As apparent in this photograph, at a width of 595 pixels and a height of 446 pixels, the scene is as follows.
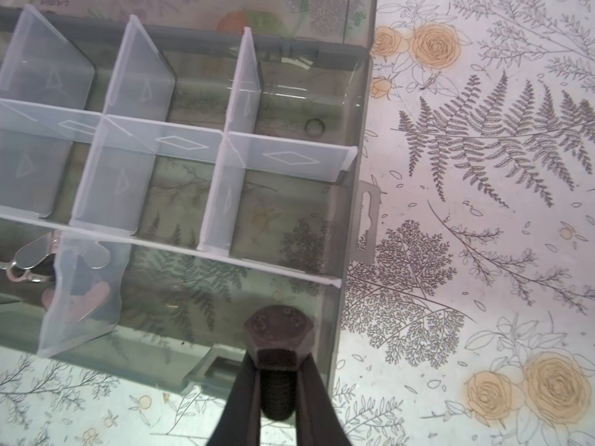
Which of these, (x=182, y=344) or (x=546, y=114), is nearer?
(x=182, y=344)

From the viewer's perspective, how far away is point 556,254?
0.184 meters

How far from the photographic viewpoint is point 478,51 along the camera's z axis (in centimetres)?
20.7

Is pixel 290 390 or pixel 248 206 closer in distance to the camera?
pixel 290 390

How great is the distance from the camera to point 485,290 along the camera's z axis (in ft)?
0.591

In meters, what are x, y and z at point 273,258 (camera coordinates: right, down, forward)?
(-0.018, 0.024, 0.180)

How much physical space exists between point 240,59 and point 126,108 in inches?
3.10

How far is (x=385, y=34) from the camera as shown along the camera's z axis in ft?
0.687

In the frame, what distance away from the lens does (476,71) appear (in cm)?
20.4

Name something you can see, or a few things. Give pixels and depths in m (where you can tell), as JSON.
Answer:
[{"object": "organizer box", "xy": [142, 359]}, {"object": "black screw", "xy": [280, 335], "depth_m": 0.081}]

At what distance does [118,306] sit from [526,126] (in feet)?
1.047

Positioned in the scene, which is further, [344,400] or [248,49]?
[344,400]

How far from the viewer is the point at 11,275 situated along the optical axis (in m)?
0.159

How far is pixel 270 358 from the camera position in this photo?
7.7 cm

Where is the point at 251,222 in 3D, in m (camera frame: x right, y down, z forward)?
(-0.035, -0.001, 0.184)

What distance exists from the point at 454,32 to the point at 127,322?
1.075ft

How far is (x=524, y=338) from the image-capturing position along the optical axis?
0.176 meters

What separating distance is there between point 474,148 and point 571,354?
13.8 cm
